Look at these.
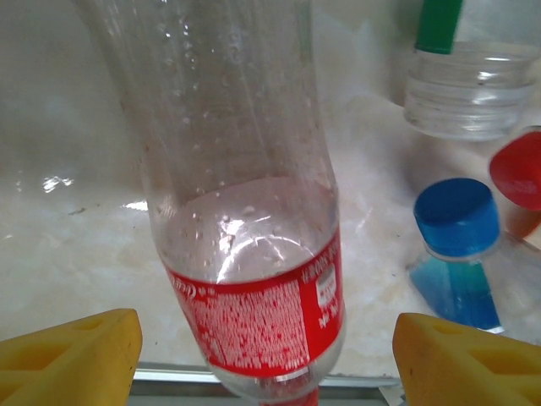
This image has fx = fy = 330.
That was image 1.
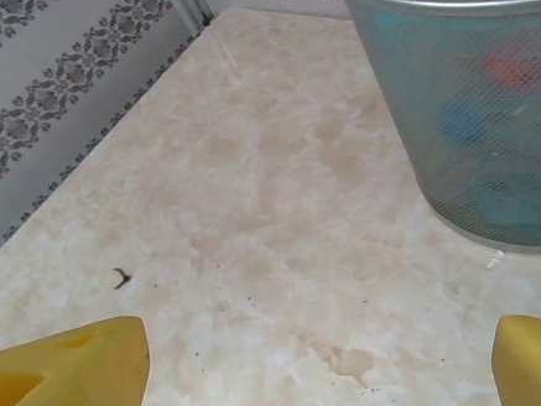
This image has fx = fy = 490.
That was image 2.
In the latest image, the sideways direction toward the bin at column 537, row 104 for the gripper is right.
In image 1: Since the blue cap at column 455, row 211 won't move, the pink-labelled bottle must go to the right in the image to meet it.
